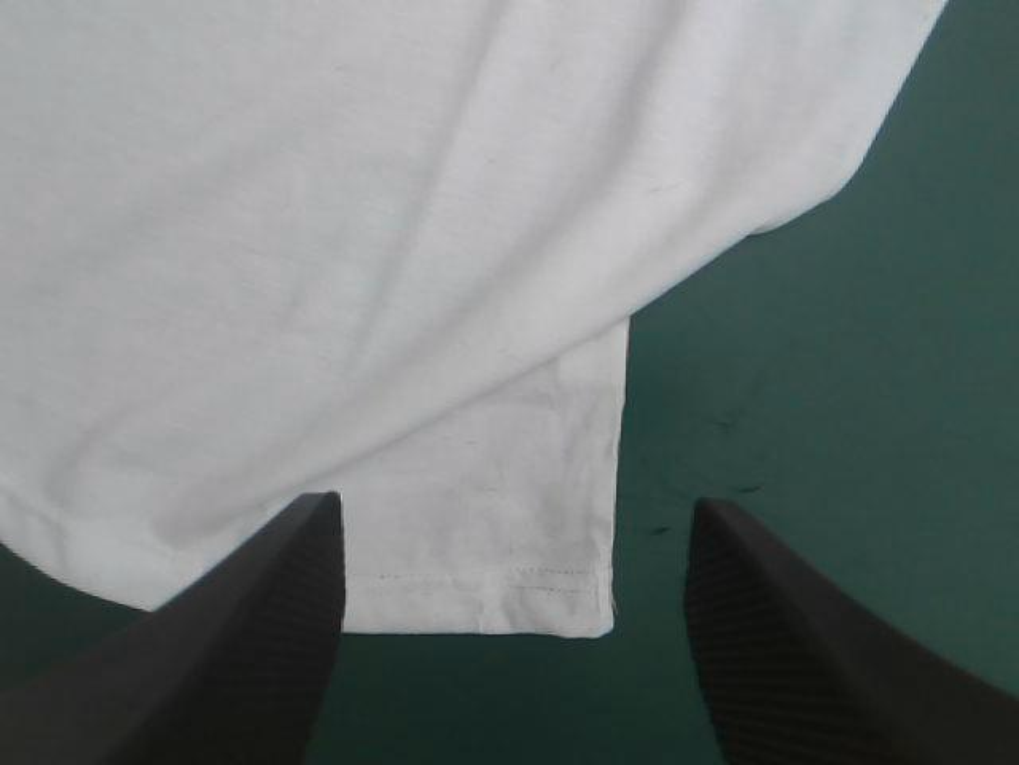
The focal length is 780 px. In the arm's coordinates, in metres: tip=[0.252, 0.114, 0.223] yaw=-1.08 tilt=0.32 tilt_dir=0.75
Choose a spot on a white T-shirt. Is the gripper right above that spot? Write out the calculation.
White T-shirt: pixel (327, 246)
Spot straight below the gripper: (545, 425)
Offset right in the picture ≈ -0.073 m
Offset up in the picture ≈ 0.057 m
Picture right, in the arm's axes = (cos(yaw), sin(yaw)) = (cos(-1.08), sin(-1.08)) = (0.471, -0.882)
Picture up, in the arm's axes = (-sin(yaw), cos(yaw)) = (0.882, 0.471)
Move = offset right × picture right + offset up × picture up = -0.073 × (0.471, -0.882) + 0.057 × (0.882, 0.471) = (0.016, 0.091) m
Target = tip + move = (0.252, 0.114) + (0.016, 0.091) = (0.268, 0.205) m
Distance to move = √(0.016² + 0.091²) = 0.092 m
Lined up (within 0.02 m)? 0.092 ≥ 0.02, so no
